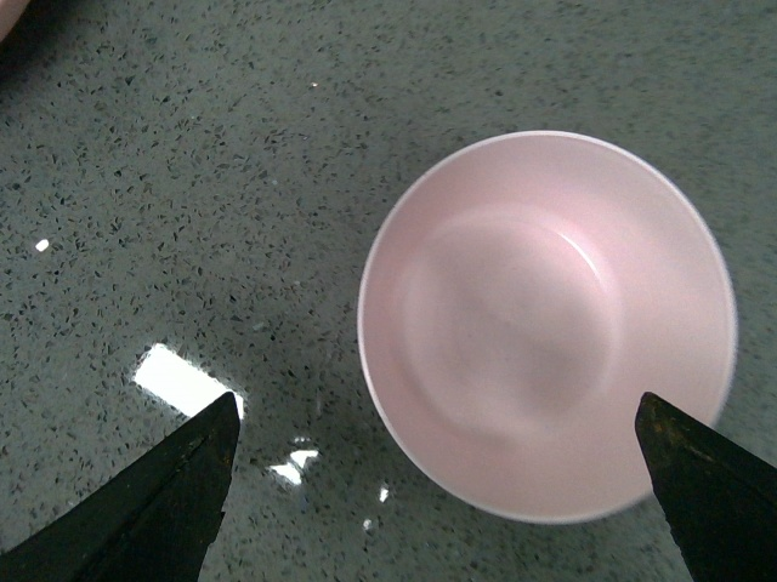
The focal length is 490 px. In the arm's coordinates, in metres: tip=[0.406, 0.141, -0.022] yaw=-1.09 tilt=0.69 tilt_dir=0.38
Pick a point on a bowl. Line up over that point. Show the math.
Bowl: at (546, 284)
Where the gripper would land: (401, 396)
Error right in the image ≈ 0.062 m
Error up in the image ≈ 0.043 m
Image right, in the arm's axes = (cos(yaw), sin(yaw)) = (cos(-1.09), sin(-1.09)) = (0.462, -0.887)
Image up, in the arm's axes = (-sin(yaw), cos(yaw)) = (0.887, 0.462)
Move = error right × image right + error up × image up = 0.062 × (0.462, -0.887) + 0.043 × (0.887, 0.462) = (0.067, -0.035) m
New position = tip + move = (0.406, 0.141) + (0.067, -0.035) = (0.473, 0.106) m
Distance to move = √(0.067² + (-0.035)²) = 0.076 m
Already lined up (within 0.02 m)? 0.076 ≥ 0.02, so no
